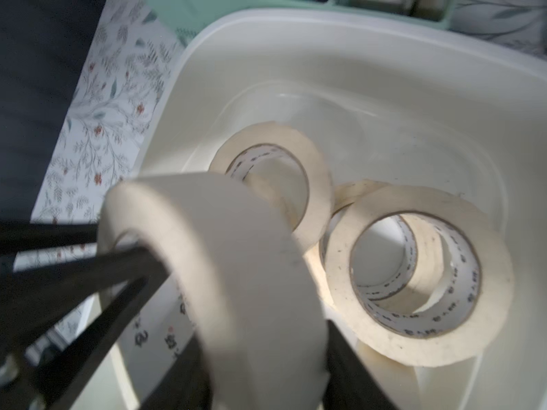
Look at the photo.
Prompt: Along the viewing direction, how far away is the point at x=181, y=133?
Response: 26.1 centimetres

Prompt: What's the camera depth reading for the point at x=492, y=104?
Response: 17.6 centimetres

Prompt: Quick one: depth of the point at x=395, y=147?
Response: 23.6 centimetres

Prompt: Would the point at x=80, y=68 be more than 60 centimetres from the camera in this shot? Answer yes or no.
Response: no

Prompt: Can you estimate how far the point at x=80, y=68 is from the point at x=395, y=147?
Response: 52.6 centimetres

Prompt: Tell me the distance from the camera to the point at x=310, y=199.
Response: 19.0 centimetres

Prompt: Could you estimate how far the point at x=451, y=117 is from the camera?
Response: 21.6 centimetres

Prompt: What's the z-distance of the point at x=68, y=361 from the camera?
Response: 9.5 centimetres

